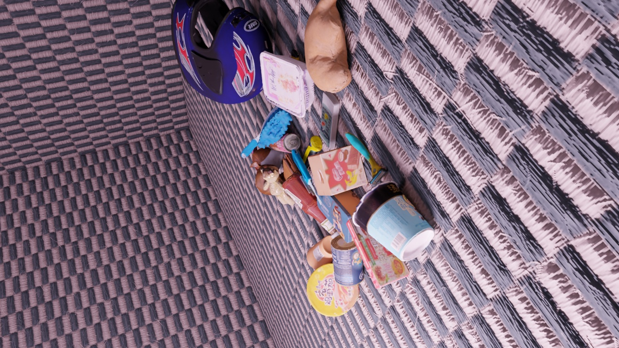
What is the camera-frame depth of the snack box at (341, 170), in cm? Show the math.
Edge pixels: (312, 178), (362, 163)
Real size across the view ≈ 11.7 cm
Apparent size = sqrt((362 - 312)^2 + (178 - 163)^2) = 52 px
Focal length ≈ 440 px
Depth = focal length * real size / apparent size = 440 * 11.7 / 52 = 99.0 cm
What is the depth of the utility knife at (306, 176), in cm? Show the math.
Edge pixels: (293, 149), (315, 196)
Real size across the view ≈ 13.4 cm
Apparent size = sqrt((315 - 293)^2 + (196 - 149)^2) = 52 px
Depth = focal length * real size / apparent size = 440 * 13.4 / 52 = 113.4 cm
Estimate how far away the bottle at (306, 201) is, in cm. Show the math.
Edge pixels: (289, 176), (332, 238)
Real size across the view ≈ 20.1 cm
Apparent size = sqrt((332 - 289)^2 + (238 - 176)^2) = 75 px
Depth = focal length * real size / apparent size = 440 * 20.1 / 75 = 117.9 cm
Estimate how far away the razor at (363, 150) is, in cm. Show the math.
Edge pixels: (345, 133), (382, 176)
Real size across the view ≈ 11.8 cm
Apparent size = sqrt((382 - 345)^2 + (176 - 133)^2) = 57 px
Depth = focal length * real size / apparent size = 440 * 11.8 / 57 = 91.1 cm
